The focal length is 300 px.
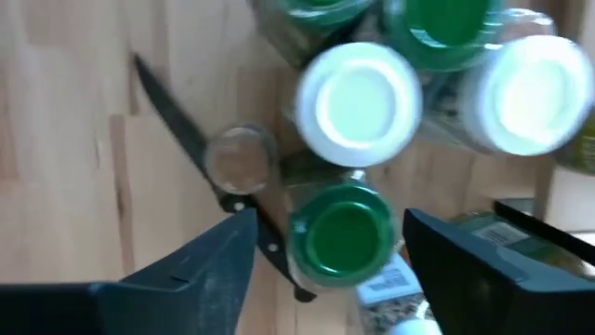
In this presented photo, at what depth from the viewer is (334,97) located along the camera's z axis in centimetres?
10.6

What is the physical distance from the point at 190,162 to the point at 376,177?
13.6cm

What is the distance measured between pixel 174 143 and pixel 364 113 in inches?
5.93

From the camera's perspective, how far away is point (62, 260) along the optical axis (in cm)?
22.0

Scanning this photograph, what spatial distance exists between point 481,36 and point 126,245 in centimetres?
24.9

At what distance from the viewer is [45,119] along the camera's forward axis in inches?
7.79

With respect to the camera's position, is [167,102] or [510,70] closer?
[510,70]

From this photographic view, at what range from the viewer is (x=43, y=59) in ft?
0.624

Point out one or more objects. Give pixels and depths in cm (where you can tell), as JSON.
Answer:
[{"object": "small clear-capped jar", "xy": [236, 159]}, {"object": "dark-handled knife", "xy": [177, 130], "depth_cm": 20.2}, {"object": "green-capped jar", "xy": [344, 232], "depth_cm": 11.7}]

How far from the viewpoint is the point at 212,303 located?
0.224ft

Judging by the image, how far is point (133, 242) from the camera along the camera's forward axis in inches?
8.71

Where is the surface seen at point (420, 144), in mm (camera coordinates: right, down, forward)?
(87, -17, 223)

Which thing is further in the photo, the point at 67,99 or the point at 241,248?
the point at 67,99

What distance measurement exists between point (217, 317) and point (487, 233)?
0.193 m

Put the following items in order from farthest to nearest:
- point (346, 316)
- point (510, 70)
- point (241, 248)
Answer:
point (346, 316) > point (510, 70) > point (241, 248)

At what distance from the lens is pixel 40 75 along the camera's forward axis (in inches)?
7.56

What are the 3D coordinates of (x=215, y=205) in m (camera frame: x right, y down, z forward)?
(-0.065, 0.027, 0.220)

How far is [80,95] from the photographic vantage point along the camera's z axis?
0.197 meters
